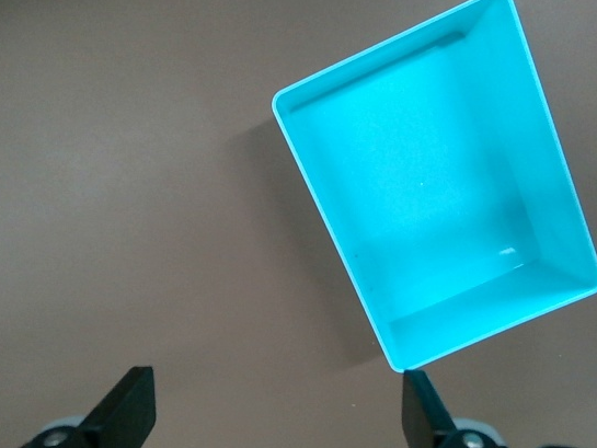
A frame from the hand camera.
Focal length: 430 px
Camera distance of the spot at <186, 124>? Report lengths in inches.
I'd estimate 20.0 inches.
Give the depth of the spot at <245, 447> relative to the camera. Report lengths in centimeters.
The depth is 58.2 centimeters.
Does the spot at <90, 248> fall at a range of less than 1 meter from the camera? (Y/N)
Y
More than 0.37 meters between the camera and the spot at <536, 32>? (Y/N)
Y
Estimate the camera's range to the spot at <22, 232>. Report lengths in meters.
Roughly 0.539 meters.
